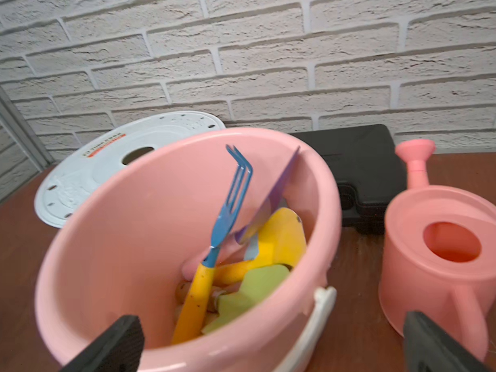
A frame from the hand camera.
**how far the pink bucket at (x=110, y=272) from gripper fingers
Measure in millimeters. Tell me briefly.**
199mm away.

**how far the black case at (x=365, y=164) from gripper fingers
Measure in millimeters. Tell me briefly.**
329mm away.

**how far the blue fork at (x=193, y=309) from gripper fingers
Measure in millimeters. Tell me briefly.**
185mm away.

